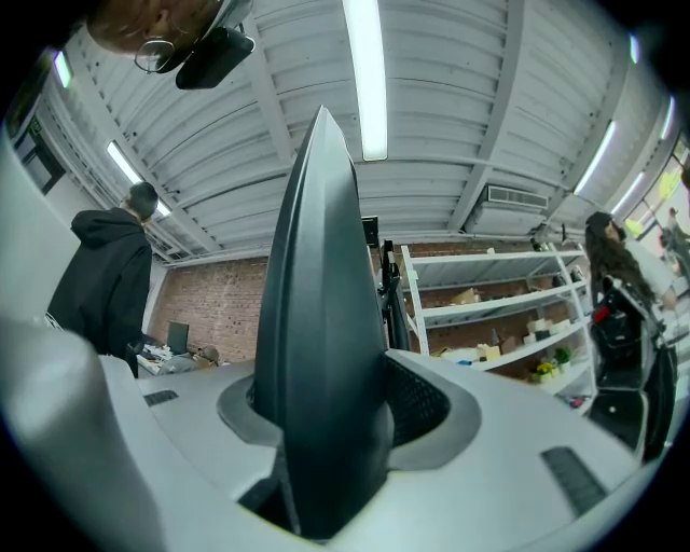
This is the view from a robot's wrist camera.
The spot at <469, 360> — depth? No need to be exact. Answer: 89 cm.
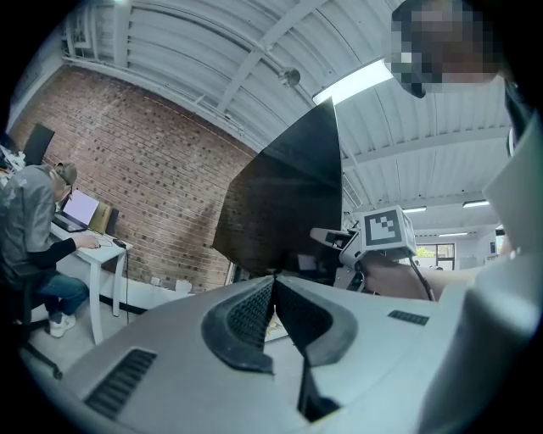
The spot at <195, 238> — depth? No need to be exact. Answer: 131 cm.
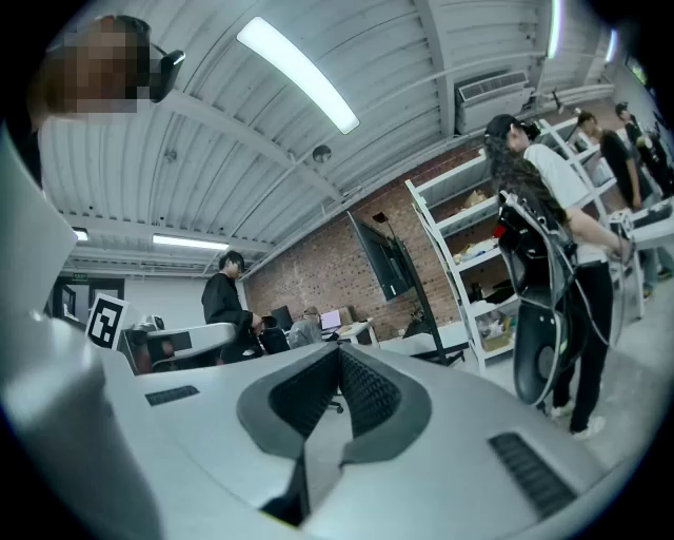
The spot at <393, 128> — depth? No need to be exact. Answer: 161 cm.
